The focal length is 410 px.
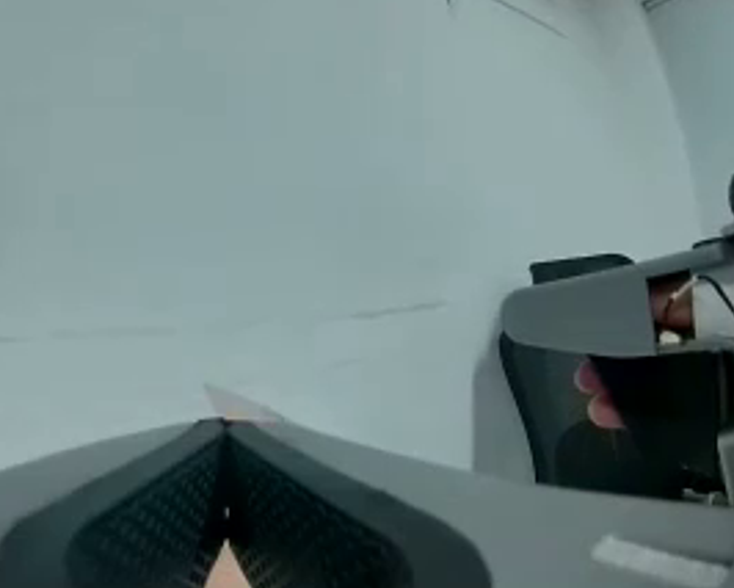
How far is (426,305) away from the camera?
1.064 metres

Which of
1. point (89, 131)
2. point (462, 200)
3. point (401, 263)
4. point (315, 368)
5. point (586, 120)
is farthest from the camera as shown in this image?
point (586, 120)

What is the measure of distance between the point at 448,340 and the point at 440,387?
11.8 centimetres

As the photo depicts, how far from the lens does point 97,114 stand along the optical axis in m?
0.591

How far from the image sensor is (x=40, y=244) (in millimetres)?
536

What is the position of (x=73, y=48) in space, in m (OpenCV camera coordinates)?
(-0.525, -0.457, 0.552)

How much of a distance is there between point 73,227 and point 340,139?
0.620 m

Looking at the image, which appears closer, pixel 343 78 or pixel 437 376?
pixel 343 78

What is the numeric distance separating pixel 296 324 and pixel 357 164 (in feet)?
1.313

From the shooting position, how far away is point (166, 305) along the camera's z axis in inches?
26.64

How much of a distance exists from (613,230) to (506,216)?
0.865 m

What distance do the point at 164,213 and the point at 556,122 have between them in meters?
1.560

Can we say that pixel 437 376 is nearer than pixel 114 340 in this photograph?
No

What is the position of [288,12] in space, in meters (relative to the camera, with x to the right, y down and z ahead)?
(-0.154, -0.681, 0.861)

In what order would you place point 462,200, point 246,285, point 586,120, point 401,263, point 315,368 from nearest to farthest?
1. point 246,285
2. point 315,368
3. point 401,263
4. point 462,200
5. point 586,120

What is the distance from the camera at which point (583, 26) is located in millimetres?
2068

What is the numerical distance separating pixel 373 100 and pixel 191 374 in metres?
0.781

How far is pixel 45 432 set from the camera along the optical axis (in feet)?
1.776

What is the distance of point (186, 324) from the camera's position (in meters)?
0.698

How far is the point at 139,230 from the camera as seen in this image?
2.115 feet

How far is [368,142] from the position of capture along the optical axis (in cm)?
98.1

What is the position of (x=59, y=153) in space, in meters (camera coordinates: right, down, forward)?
(-0.517, -0.234, 0.550)

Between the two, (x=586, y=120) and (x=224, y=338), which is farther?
(x=586, y=120)
